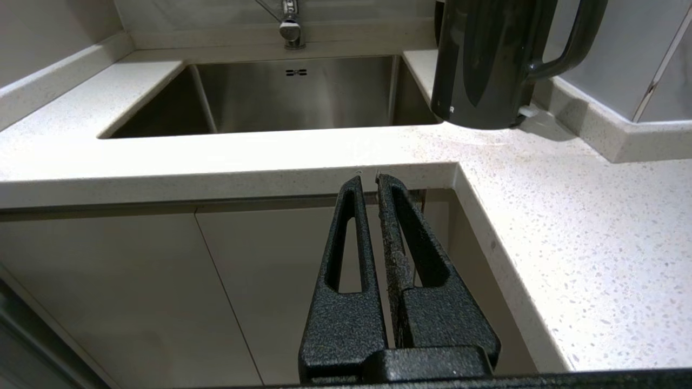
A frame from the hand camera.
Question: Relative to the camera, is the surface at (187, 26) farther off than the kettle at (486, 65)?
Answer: Yes.

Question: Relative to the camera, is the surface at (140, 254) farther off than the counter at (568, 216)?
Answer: Yes.

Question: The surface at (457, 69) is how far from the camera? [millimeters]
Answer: 448 millimeters.

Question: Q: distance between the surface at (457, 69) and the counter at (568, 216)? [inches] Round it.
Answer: 9 inches.

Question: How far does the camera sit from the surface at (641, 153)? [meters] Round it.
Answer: 0.39 meters.

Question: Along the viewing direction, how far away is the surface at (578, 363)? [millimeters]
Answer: 222 millimeters.

